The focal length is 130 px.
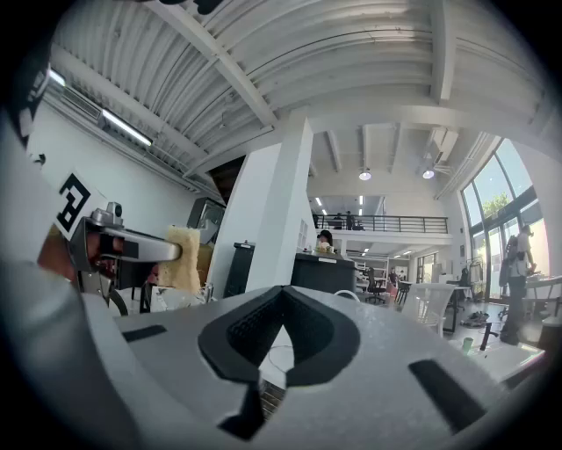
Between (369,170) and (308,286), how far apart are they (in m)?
6.64

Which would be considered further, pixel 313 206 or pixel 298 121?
pixel 313 206

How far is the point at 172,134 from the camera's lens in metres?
1.65

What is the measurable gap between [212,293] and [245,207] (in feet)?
3.91

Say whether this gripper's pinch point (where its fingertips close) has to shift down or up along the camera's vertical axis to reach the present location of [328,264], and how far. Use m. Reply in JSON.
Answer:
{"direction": "down", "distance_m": 0.298}

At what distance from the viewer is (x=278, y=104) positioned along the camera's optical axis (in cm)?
133.8

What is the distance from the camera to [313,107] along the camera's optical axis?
4.095ft

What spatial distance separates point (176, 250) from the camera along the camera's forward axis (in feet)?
0.46

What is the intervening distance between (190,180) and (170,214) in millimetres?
1098

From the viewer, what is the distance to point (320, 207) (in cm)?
734.7

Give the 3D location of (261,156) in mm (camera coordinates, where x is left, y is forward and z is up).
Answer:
(389, 2078, 1057)

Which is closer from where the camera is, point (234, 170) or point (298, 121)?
point (298, 121)

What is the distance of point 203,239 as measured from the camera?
82.47 inches

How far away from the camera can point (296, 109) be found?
135.6 cm

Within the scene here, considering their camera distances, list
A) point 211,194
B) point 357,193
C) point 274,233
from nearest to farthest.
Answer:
1. point 274,233
2. point 211,194
3. point 357,193

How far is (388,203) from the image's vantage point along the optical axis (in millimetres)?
5359

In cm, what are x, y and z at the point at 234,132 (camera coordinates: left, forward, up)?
(80.8, 181.6, 140.3)

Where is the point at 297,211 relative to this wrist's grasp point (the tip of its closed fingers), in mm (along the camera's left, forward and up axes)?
(-106, 904, 118)

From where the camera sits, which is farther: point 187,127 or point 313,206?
point 313,206

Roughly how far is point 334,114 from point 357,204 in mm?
6194

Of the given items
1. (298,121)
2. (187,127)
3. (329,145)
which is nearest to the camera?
(298,121)

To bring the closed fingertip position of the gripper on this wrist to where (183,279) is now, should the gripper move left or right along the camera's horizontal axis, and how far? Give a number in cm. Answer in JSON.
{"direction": "left", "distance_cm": 13.1}

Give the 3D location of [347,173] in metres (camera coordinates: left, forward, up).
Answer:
(-3.186, 6.137, 2.345)

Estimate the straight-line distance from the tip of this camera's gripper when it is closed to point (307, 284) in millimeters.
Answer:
985

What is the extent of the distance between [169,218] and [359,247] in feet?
24.75

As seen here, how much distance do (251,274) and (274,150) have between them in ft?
7.38

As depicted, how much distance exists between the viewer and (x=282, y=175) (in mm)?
1030
